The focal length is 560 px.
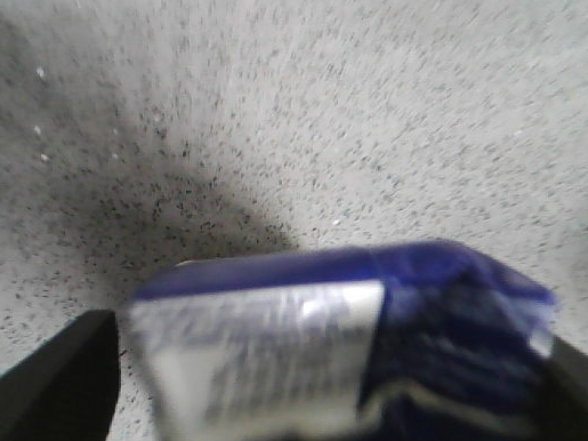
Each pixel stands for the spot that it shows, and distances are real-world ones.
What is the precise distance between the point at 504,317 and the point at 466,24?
0.926 feet

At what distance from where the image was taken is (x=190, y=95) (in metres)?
0.302

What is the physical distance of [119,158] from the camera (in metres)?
0.292

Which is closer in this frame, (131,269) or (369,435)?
(369,435)

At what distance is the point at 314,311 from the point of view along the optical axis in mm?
98

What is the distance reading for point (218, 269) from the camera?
10.6 cm

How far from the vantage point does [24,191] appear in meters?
0.283

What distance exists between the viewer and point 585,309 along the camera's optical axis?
33.0cm

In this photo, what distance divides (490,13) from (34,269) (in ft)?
0.967

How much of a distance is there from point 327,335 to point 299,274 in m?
0.012

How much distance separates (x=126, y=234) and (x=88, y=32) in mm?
109

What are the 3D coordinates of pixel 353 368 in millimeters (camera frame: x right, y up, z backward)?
(10, -26, -100)

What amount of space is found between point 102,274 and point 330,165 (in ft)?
0.435

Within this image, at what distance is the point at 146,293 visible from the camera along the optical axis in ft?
0.320

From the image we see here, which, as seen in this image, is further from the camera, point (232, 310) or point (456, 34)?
point (456, 34)

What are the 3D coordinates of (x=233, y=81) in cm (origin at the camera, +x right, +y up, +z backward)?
(-3.3, 7.7, -30.7)

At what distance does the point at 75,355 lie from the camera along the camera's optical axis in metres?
0.090

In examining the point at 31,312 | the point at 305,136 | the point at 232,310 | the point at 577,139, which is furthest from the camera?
the point at 577,139

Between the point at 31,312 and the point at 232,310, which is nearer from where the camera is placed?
the point at 232,310

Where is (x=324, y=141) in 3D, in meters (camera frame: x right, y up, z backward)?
(0.017, 0.045, -0.312)

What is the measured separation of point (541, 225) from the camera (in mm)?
330

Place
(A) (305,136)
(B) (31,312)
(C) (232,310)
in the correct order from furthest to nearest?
(A) (305,136) → (B) (31,312) → (C) (232,310)

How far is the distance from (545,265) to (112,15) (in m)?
0.281
